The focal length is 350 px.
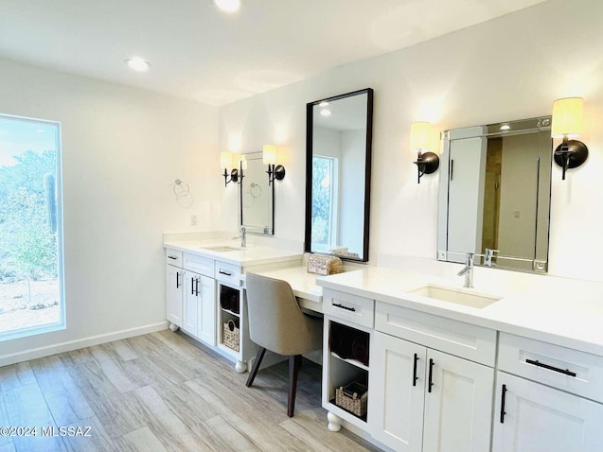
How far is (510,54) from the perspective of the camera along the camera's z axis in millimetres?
1899

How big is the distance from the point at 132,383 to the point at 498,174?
284 cm

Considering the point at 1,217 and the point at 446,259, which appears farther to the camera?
the point at 1,217

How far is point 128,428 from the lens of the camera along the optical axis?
2077 millimetres

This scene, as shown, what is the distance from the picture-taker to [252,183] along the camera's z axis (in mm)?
3591

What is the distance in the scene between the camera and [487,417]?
1432mm

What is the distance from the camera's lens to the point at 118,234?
3.37 m

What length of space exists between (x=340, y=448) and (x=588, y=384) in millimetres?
1273

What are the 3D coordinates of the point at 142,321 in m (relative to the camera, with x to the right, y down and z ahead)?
(-1.61, 0.97, 3.55)

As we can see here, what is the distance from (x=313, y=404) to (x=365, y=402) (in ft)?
1.72

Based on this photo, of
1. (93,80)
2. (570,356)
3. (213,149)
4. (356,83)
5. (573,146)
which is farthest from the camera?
(213,149)

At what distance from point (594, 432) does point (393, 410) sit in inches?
31.9

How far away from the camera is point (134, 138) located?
342cm

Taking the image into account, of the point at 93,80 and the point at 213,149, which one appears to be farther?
the point at 213,149

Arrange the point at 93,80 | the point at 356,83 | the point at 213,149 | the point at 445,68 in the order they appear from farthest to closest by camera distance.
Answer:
1. the point at 213,149
2. the point at 93,80
3. the point at 356,83
4. the point at 445,68

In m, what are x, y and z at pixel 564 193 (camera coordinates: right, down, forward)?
(1.31, -0.16, 1.75)

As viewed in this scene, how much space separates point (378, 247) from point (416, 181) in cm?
55

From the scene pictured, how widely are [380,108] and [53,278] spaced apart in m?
3.14

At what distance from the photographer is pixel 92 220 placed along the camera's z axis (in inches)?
126

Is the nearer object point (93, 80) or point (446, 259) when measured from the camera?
point (446, 259)

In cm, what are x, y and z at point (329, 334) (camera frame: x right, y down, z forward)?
(17, 64, 206)

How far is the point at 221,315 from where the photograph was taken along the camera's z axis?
2.97 m

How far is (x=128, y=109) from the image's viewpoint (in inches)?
132
